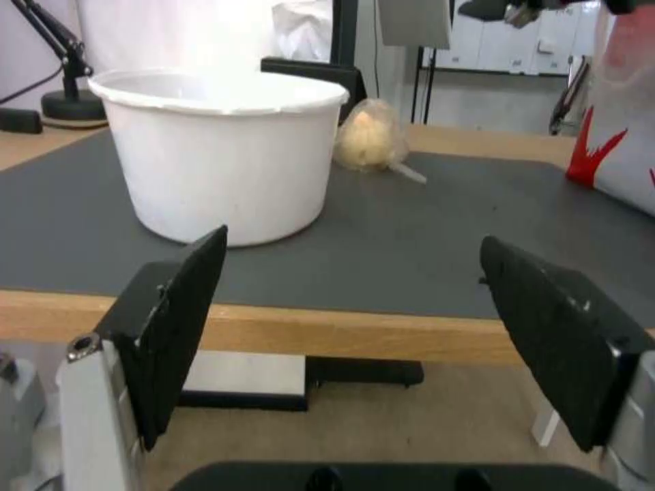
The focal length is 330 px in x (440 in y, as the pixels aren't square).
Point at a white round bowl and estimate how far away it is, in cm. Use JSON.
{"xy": [218, 149], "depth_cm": 25.1}
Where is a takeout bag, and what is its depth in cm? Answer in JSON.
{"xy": [621, 137], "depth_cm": 41.1}
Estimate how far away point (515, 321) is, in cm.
11.0
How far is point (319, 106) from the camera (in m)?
0.27
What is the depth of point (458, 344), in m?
0.25
